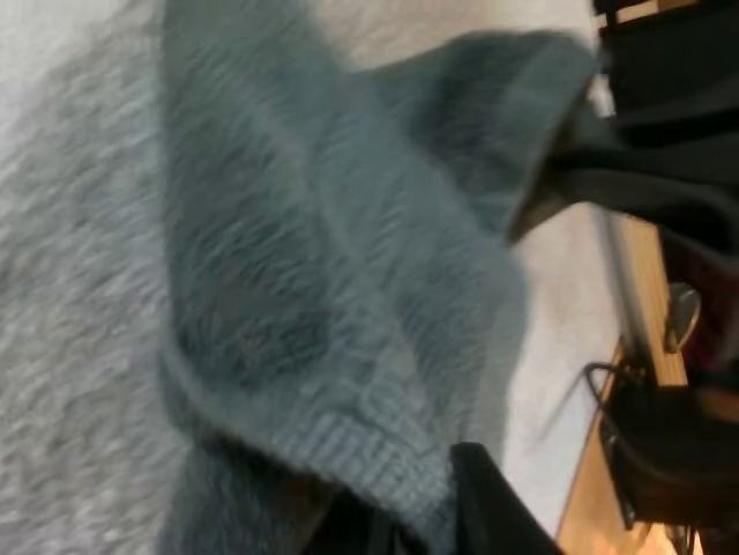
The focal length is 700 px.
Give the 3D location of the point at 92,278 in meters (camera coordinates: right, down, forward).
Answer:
(-0.063, -0.003, 0.154)

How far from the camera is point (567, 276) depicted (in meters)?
0.41

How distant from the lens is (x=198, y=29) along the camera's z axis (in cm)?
11.0

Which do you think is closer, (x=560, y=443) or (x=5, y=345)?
(x=5, y=345)

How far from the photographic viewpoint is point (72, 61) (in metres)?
0.15

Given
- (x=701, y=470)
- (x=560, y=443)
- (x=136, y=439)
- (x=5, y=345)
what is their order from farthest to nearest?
(x=701, y=470) → (x=560, y=443) → (x=136, y=439) → (x=5, y=345)

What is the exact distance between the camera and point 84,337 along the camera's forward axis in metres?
0.15

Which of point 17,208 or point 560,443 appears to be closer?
point 17,208

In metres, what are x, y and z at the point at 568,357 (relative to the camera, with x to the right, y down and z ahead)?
(0.106, 0.039, 0.407)

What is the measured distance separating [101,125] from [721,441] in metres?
0.40

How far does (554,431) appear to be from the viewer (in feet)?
1.25

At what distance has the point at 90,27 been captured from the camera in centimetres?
15.4

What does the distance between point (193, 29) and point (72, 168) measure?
5.6 centimetres

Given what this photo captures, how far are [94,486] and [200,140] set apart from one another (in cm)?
8.5

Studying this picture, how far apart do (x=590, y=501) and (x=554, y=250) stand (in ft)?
0.50

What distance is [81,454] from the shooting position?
149 millimetres

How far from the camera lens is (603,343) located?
0.46 m

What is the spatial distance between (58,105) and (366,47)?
0.401ft

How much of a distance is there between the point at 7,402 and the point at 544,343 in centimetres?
28.4

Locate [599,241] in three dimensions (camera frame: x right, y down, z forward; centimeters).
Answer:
(14.3, -3.2, 47.0)

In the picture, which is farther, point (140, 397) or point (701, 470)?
point (701, 470)

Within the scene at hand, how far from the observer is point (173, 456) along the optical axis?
15.9 cm

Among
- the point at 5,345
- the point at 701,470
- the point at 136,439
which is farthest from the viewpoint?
the point at 701,470
